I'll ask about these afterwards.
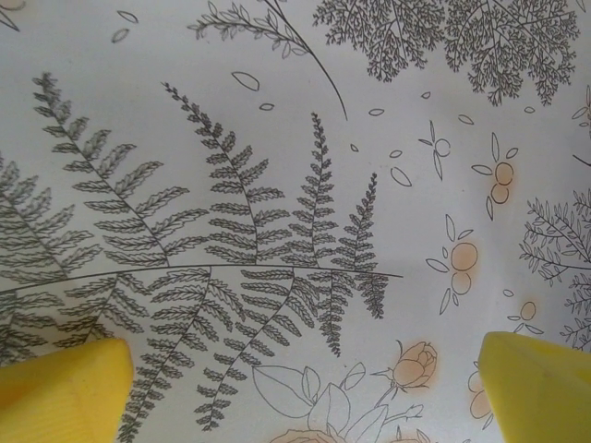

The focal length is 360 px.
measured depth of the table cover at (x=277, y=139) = 11cm
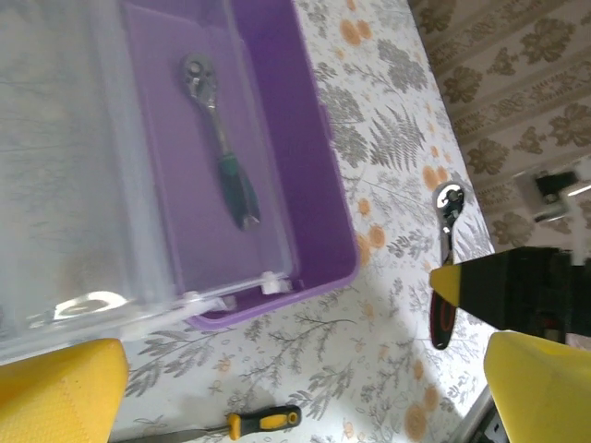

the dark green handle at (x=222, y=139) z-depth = 32cm
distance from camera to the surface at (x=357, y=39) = 50cm
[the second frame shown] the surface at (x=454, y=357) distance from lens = 48cm
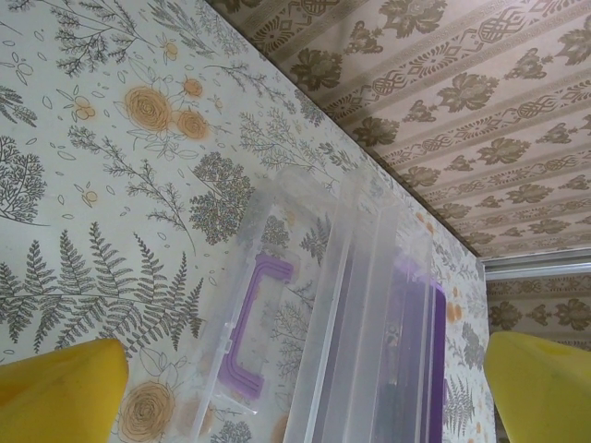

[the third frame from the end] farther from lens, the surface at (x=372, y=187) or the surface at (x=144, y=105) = the surface at (x=372, y=187)
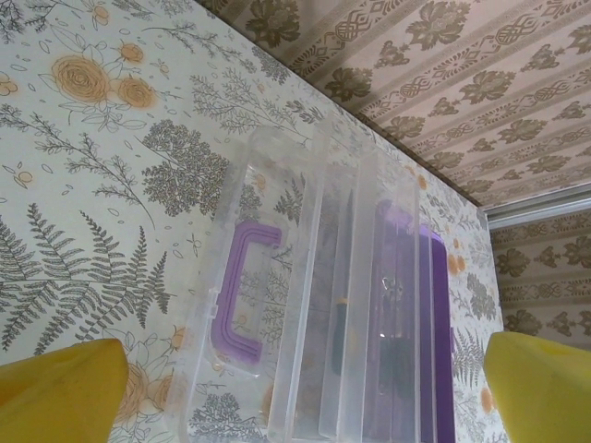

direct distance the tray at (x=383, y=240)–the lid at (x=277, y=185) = 14cm
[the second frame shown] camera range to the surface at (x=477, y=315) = 27cm
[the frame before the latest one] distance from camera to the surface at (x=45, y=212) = 23cm
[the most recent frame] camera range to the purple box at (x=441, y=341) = 42cm
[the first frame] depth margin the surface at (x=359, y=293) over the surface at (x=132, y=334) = 2cm
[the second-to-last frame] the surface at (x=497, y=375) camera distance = 9cm
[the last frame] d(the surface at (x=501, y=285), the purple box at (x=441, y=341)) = 51cm
